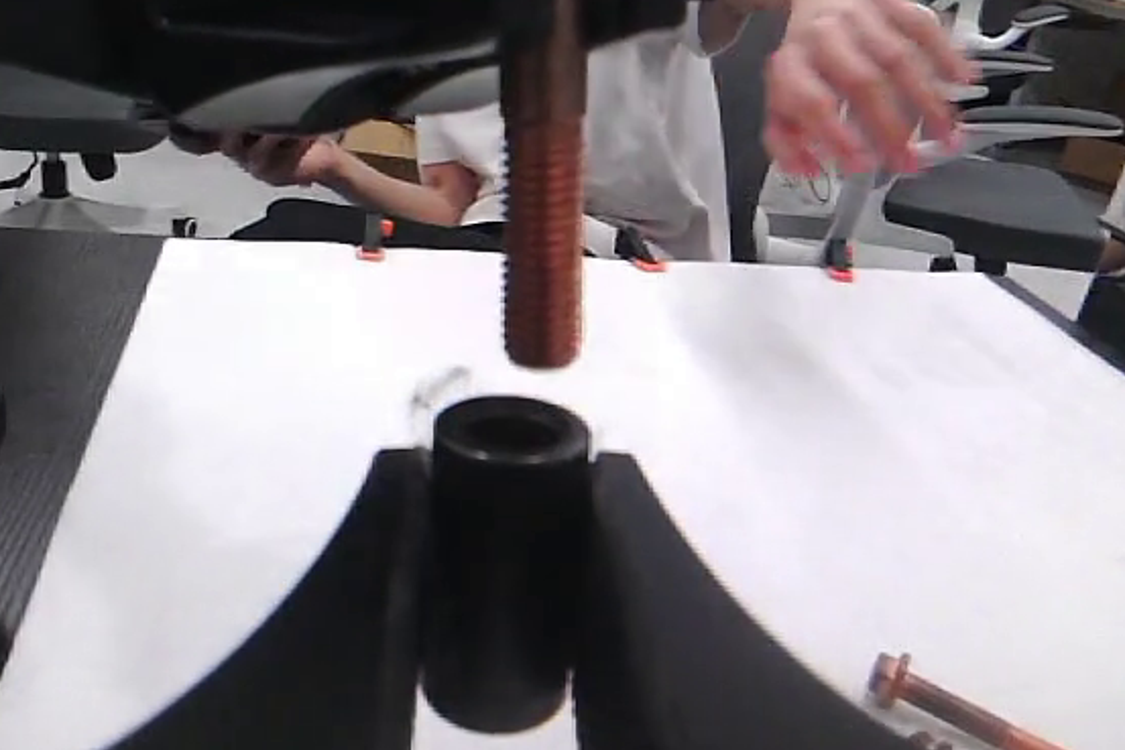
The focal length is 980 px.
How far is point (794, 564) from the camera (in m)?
0.41
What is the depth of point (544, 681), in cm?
11.1
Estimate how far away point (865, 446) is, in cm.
49.9
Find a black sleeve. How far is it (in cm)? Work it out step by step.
Pixel: (507, 517)
Endpoints: (494, 734), (518, 398)
Span in pixels = √((518 - 494)² + (734 - 398)²) = 337 px
Physical span ≈ 3.8 cm
Depth = focal length · physical span / span in pixels = 980 · 3.8 / 337 = 11.1 cm
